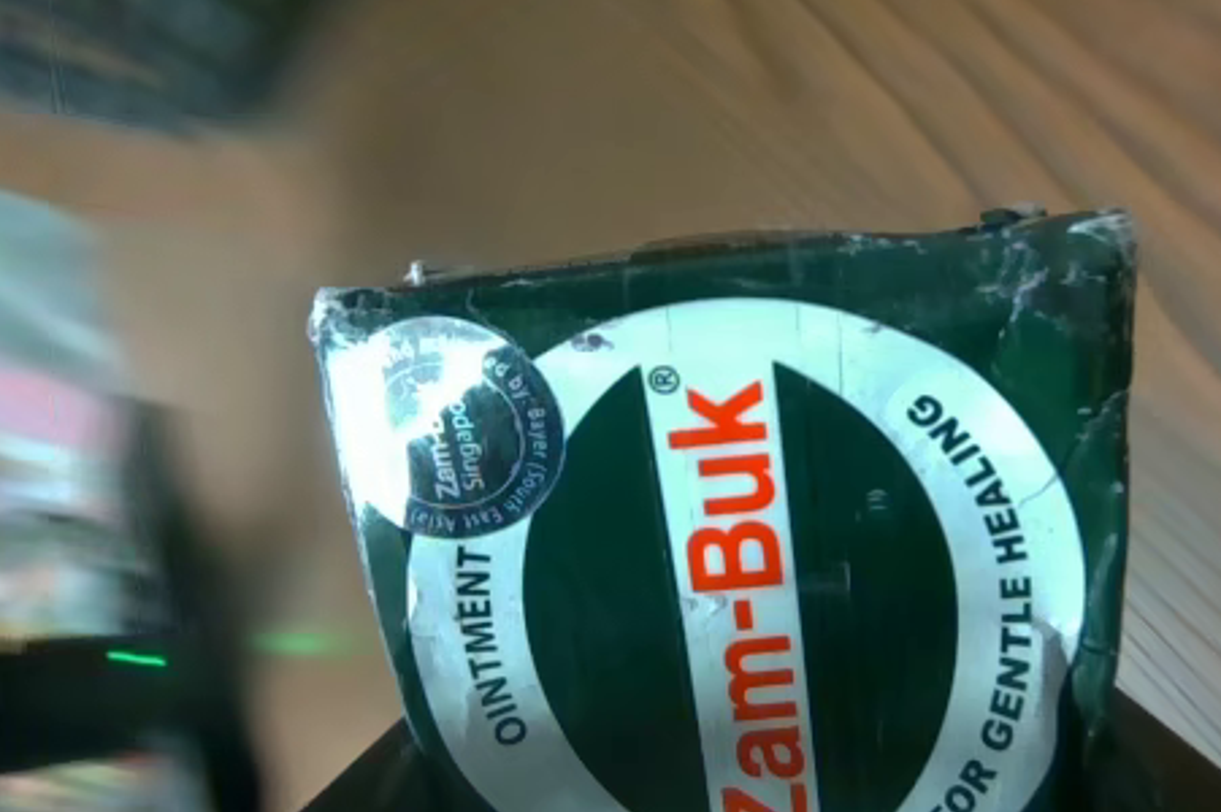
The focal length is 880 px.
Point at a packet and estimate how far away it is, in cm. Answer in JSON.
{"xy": [732, 458], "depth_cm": 7.0}
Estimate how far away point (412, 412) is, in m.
0.069
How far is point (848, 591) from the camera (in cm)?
7.1
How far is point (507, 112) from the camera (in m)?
0.336
